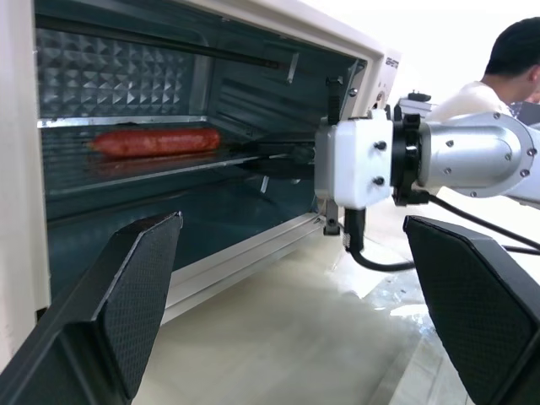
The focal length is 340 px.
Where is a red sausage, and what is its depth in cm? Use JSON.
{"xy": [124, 143], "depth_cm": 26.0}
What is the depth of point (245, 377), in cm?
19.2
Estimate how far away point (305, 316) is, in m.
0.247
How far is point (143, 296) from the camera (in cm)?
7.3
